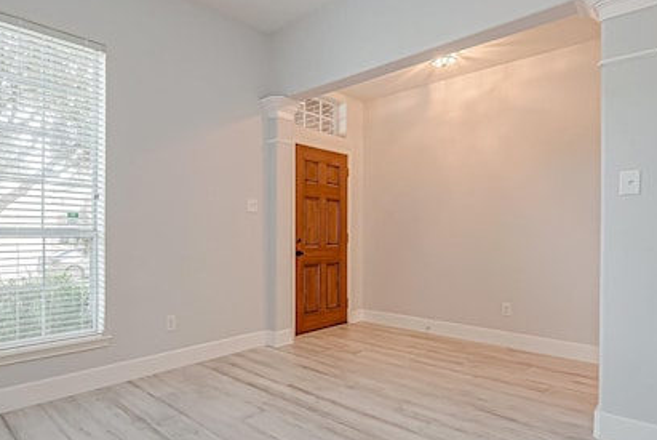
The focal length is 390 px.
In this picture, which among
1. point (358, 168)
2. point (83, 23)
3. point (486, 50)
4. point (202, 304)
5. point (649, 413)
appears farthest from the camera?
point (358, 168)

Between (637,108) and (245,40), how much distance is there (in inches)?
119

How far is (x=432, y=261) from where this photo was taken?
4.65m

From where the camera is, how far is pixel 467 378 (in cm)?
311

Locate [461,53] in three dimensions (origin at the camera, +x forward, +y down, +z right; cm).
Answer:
(400, -158, 122)

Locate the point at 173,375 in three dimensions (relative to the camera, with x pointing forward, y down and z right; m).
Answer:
(2.91, 1.22, -1.23)

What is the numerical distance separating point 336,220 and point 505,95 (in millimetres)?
2177

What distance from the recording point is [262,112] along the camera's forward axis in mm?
3903

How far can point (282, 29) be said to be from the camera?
3.86 meters

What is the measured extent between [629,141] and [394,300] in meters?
3.11

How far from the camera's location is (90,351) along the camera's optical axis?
8.42 ft

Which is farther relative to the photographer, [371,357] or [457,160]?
[457,160]

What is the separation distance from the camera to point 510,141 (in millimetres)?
4215

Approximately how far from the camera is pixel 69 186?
2519mm

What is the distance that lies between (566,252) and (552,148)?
976mm

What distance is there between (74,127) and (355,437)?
267 centimetres

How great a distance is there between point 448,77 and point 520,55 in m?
0.73

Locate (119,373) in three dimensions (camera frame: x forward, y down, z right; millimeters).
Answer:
(2699, 1137, -1562)

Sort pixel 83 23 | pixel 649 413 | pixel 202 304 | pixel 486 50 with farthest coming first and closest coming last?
pixel 486 50, pixel 202 304, pixel 83 23, pixel 649 413

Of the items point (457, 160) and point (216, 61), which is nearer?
point (216, 61)

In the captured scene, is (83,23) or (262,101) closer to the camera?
(83,23)

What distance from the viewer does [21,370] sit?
2.24 m

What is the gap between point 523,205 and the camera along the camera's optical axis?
4127 mm
